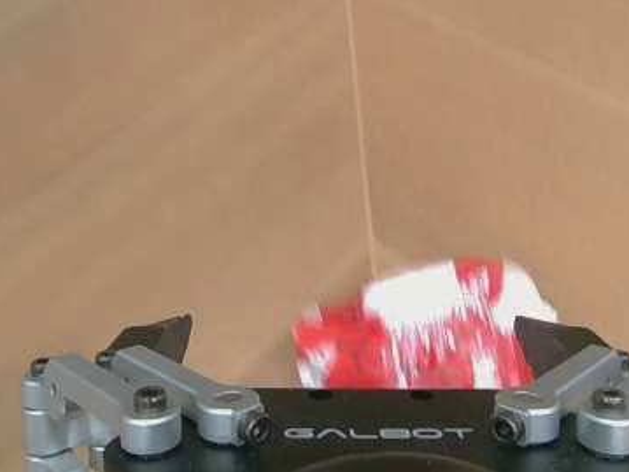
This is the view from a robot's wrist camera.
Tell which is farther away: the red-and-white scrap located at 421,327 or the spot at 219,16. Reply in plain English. The spot at 219,16 is further away.
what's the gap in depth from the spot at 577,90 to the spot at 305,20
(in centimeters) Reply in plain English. 5.3cm.
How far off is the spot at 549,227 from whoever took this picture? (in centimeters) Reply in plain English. I'd say 30.1cm.
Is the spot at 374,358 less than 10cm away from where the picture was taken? no
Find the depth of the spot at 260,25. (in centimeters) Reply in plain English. It's about 40.0cm away.
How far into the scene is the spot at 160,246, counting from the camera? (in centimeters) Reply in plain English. Somewhere near 31.4cm.
